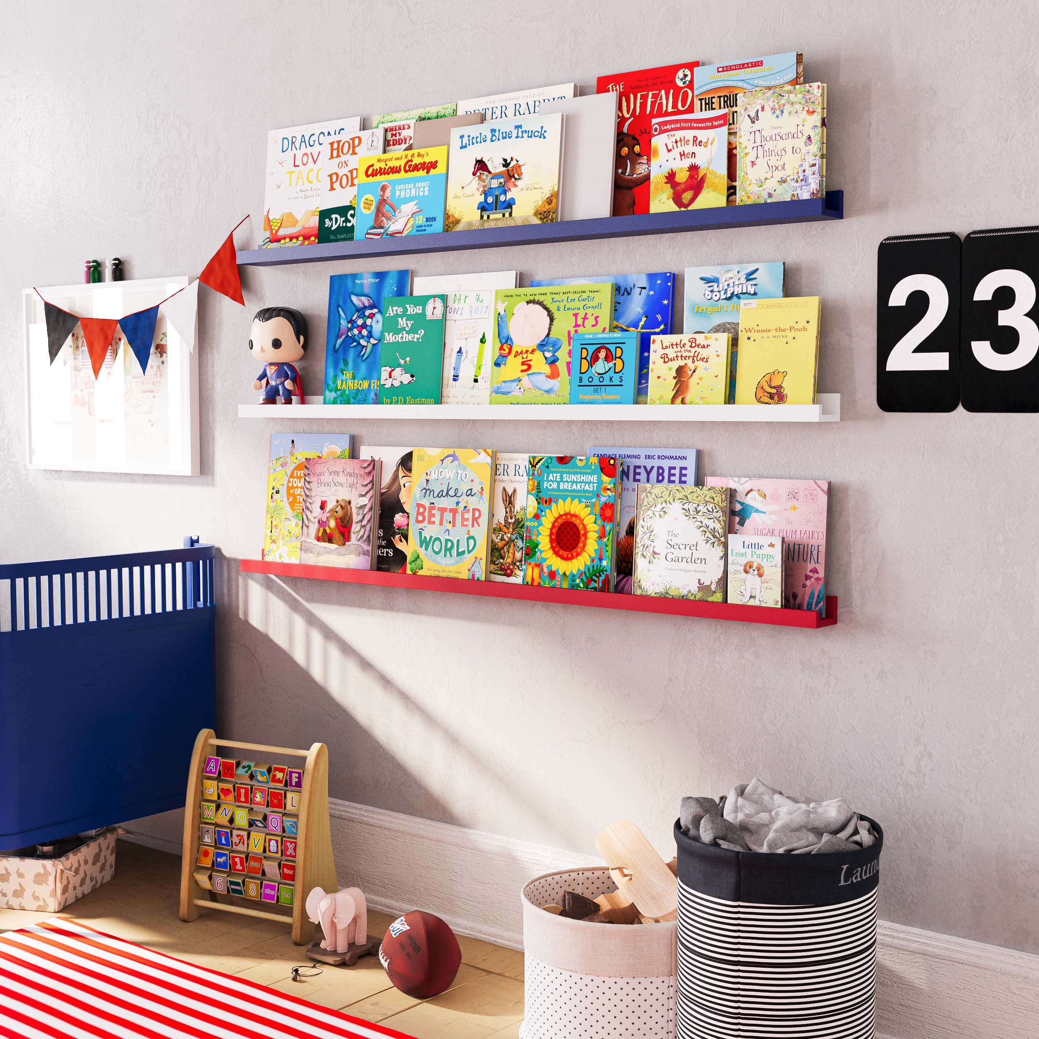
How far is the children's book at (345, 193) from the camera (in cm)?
270.5
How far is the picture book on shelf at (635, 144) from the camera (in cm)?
229.3
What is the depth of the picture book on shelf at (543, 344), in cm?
240.8
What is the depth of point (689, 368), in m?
2.201
